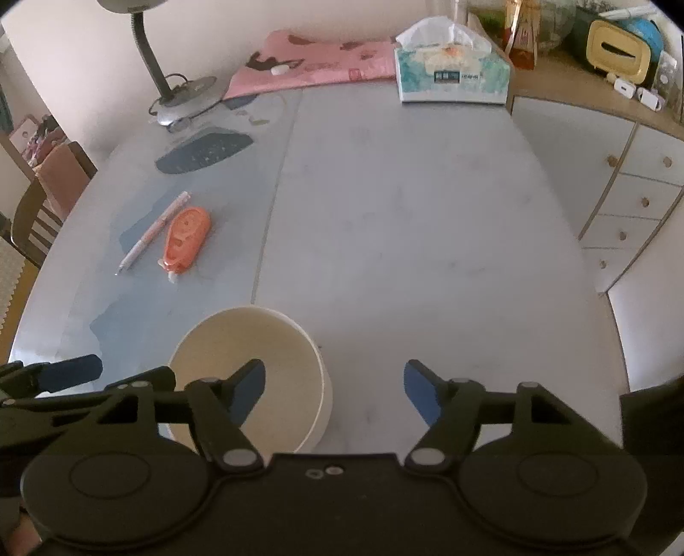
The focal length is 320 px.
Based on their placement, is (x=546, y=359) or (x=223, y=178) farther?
(x=223, y=178)

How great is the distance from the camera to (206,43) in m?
0.56

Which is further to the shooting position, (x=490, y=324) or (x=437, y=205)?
(x=437, y=205)

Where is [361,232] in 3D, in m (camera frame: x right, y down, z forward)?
(0.024, -0.054, 0.291)

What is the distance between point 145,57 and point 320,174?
504 millimetres

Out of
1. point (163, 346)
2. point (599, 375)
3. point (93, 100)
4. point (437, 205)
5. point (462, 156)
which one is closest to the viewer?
point (599, 375)

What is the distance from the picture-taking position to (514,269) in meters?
0.24

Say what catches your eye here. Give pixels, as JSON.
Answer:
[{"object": "drawer cabinet", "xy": [633, 193]}]

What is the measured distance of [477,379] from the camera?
209 mm

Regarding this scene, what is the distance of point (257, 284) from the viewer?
0.28 metres

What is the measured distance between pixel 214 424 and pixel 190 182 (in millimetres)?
405

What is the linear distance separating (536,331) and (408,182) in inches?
7.67

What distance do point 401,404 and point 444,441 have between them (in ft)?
0.52

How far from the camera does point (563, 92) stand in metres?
0.35

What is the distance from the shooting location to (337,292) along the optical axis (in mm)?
265

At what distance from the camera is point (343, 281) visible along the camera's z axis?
10.58 inches

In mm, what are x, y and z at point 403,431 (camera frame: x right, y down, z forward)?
(47, 97, 202)

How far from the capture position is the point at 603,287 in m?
0.81
